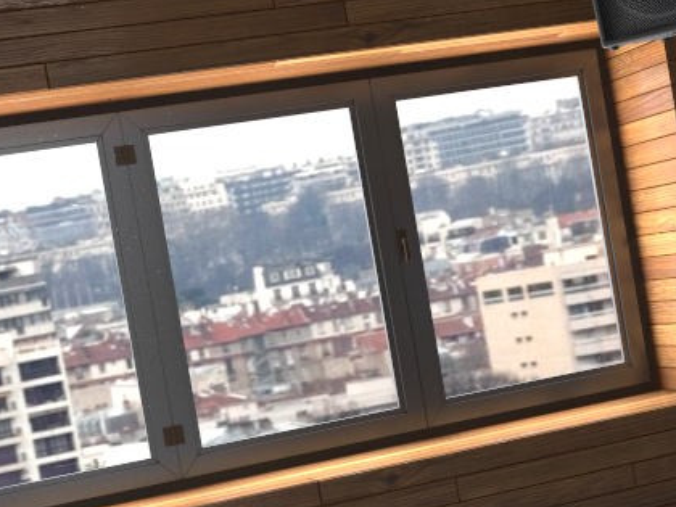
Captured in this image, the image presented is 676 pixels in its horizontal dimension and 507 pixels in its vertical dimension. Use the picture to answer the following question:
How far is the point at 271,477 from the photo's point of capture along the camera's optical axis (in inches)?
200

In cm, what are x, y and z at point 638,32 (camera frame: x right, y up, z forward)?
(100, 73, 478)

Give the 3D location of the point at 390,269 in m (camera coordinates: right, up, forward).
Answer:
(0.20, -0.06, 5.41)

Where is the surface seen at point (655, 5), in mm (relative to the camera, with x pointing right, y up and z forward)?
(1053, 820, 4754)

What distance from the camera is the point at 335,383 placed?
534 cm

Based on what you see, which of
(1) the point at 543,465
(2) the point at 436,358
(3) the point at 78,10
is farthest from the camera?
(2) the point at 436,358

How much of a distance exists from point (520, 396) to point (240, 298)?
1168mm

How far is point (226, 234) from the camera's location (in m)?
5.26

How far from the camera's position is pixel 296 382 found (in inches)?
209

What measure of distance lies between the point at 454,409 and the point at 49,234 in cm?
166

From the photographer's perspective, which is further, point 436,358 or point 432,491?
point 436,358

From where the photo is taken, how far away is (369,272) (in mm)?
5400

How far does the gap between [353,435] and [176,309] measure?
815mm

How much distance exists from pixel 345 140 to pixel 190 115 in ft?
1.96

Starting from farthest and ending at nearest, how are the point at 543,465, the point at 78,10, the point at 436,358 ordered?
the point at 436,358
the point at 543,465
the point at 78,10

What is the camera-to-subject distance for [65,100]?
4931mm

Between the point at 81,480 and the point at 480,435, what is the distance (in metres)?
1.46

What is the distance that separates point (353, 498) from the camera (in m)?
4.85

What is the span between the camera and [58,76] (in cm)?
465

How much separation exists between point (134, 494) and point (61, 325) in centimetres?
66

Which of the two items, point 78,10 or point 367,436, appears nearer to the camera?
point 78,10

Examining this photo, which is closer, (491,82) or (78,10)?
(78,10)

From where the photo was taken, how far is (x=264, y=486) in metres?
4.87
